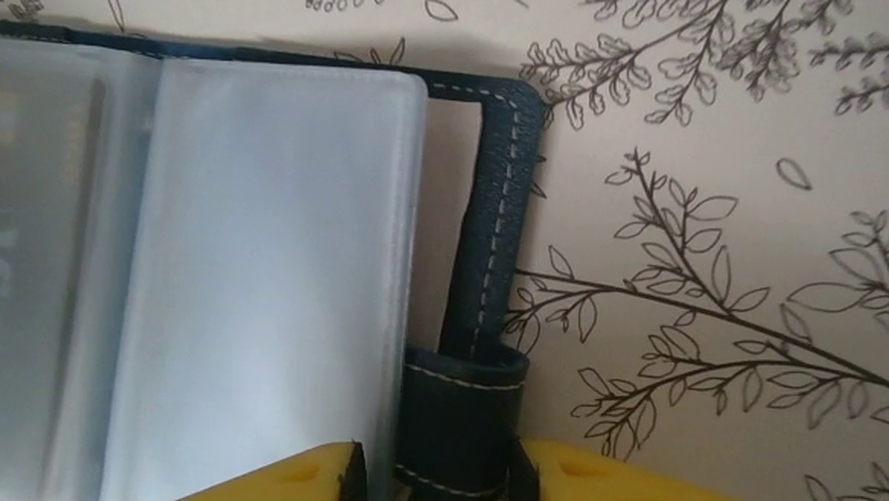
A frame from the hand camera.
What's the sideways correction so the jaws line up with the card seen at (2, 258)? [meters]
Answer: From here, 0.089 meters left.
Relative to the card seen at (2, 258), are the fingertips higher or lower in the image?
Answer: The fingertips are lower in the image.
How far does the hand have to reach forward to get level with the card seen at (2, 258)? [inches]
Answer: Something like 1.5 inches.
